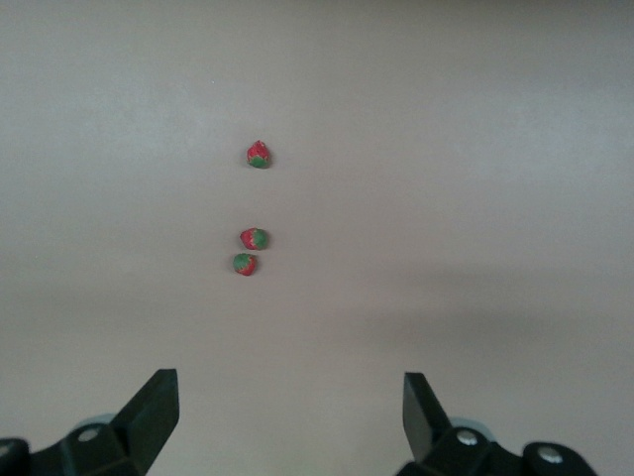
Q: Could you estimate how far the surface at x=522, y=15 is from the camera? Reply in plain English.
A: Roughly 53 centimetres.
Q: How much distance separates the camera from the surface at x=87, y=195? Reply in plain English.
A: The surface at x=87, y=195 sits about 56 centimetres away.
Q: Estimate the camera's range to the surface at x=613, y=120. Reply in plain English.
A: Estimated at 55 centimetres.
Q: From the camera, how far is the surface at x=335, y=394? Reply in plain English.
A: 61 centimetres from the camera.
